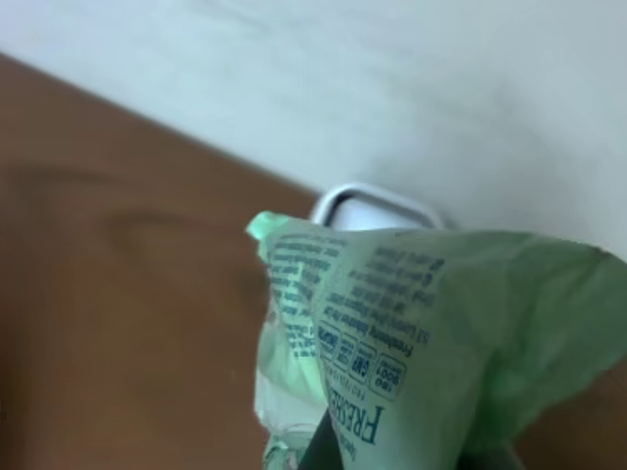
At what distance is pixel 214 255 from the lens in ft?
1.424

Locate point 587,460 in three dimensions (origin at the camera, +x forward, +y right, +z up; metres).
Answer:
(0.360, 0.196, -0.162)

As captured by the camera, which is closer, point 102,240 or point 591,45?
point 591,45

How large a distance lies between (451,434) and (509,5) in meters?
0.264

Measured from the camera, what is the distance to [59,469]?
345 mm

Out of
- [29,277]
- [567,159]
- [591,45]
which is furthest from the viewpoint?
[29,277]

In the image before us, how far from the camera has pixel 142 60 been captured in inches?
17.24

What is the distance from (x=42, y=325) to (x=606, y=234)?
0.389m

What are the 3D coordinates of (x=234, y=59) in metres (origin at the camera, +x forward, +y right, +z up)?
(0.386, -0.053, 0.121)

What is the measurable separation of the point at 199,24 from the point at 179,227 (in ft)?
0.507

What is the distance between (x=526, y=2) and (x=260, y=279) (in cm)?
26.6

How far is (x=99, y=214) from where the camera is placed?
447 mm

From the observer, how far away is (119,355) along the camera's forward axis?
1.266 feet

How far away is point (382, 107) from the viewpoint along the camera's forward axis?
13.91 inches

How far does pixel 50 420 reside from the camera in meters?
0.361

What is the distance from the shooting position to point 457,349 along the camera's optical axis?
6.3 centimetres

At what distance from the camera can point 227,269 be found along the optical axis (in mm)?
428

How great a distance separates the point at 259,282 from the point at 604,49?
0.926ft

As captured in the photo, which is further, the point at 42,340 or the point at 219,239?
the point at 219,239

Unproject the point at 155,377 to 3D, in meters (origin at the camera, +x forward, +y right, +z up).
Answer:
(0.379, -0.104, -0.096)

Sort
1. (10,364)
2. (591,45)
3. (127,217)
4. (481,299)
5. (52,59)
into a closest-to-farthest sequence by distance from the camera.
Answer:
(481,299) → (591,45) → (10,364) → (127,217) → (52,59)

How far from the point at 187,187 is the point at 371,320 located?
0.413 metres

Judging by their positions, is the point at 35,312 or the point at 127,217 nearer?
the point at 35,312
